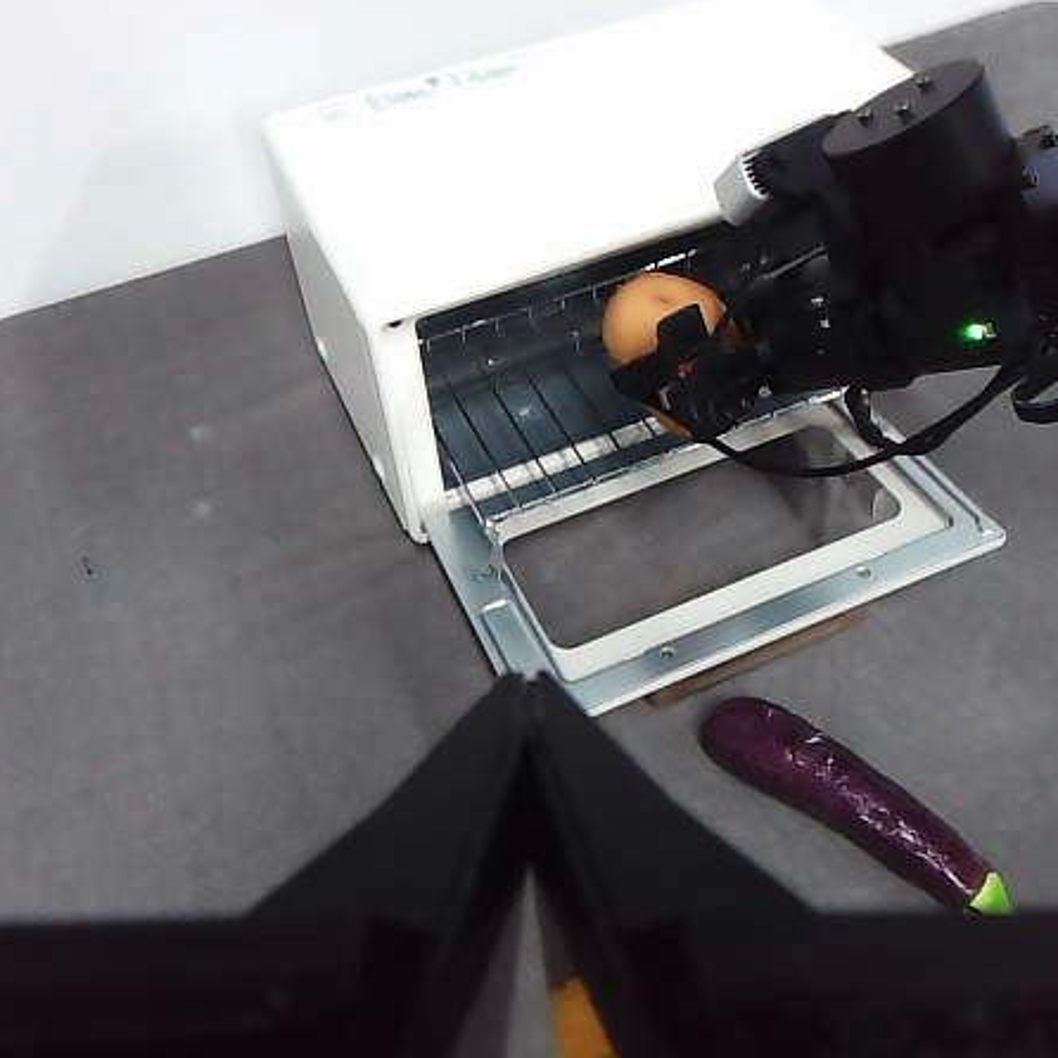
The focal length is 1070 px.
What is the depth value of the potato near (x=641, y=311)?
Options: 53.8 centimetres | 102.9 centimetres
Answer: 53.8 centimetres
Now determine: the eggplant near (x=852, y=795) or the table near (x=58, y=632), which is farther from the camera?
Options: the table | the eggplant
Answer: the table
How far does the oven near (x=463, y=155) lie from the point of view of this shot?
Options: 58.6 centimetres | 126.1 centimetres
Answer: 58.6 centimetres
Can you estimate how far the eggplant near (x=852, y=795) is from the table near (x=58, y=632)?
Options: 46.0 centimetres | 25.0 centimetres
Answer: 46.0 centimetres
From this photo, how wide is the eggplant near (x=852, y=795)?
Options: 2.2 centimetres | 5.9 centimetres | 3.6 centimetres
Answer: 3.6 centimetres
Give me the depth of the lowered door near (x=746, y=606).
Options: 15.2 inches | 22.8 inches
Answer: 22.8 inches
